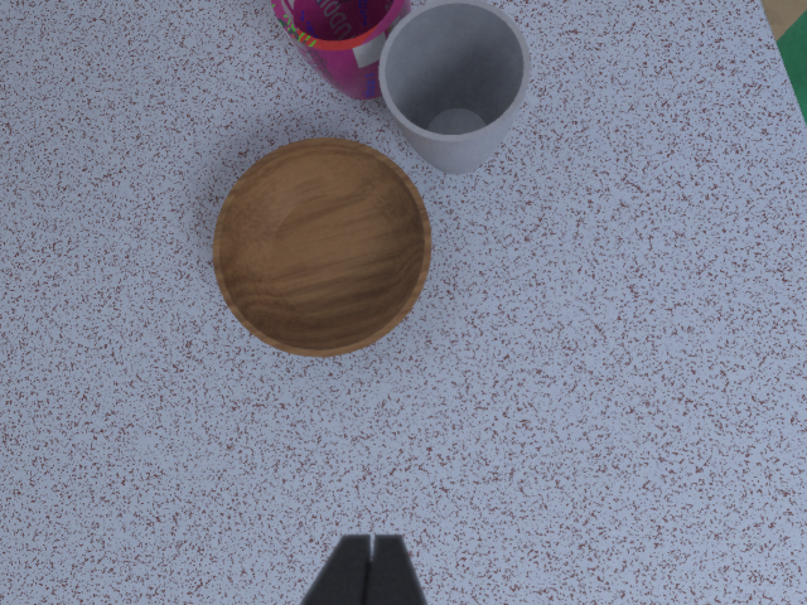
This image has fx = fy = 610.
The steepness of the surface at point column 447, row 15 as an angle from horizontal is 87°.
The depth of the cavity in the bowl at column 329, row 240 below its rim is 0.029 m.
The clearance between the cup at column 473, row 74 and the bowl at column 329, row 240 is 0.010 m.
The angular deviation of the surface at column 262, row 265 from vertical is 48°.
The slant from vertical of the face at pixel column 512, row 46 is 4°.
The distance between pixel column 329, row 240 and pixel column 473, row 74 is 0.109 m.
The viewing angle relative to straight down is 8°.
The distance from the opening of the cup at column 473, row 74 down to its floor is 0.076 m.
